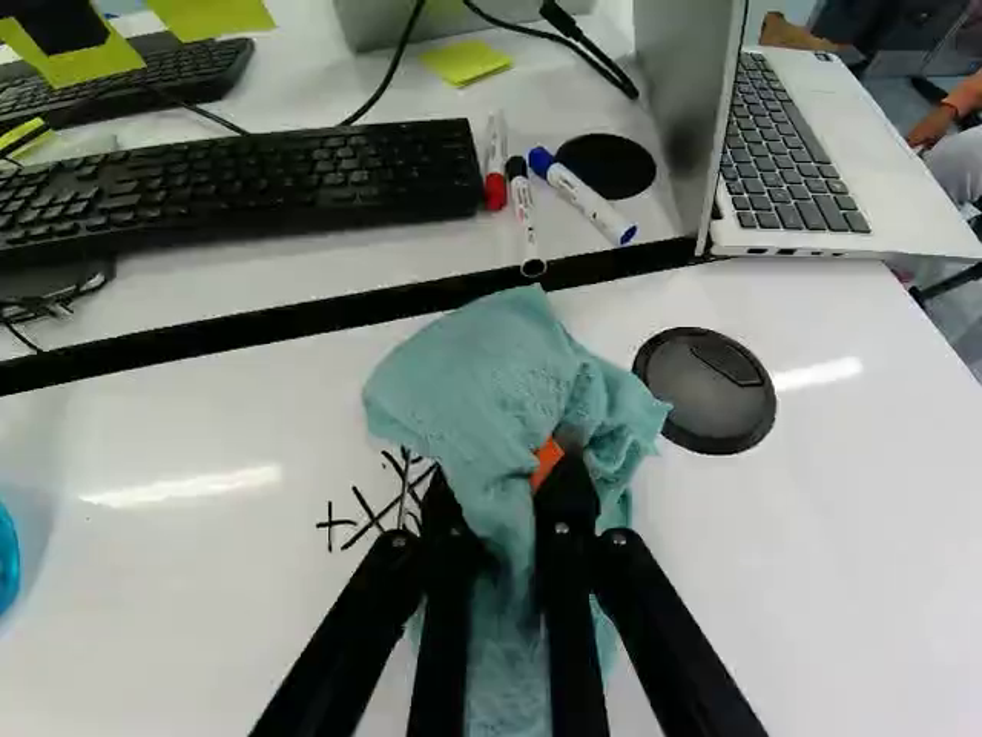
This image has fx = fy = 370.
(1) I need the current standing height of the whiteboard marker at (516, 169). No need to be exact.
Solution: 2 cm
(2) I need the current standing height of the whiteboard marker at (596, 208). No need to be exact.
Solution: 2 cm
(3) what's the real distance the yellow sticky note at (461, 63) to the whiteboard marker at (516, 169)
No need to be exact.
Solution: 20 cm
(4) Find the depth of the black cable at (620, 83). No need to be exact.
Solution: 37 cm
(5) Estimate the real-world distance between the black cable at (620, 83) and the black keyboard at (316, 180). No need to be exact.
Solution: 32 cm
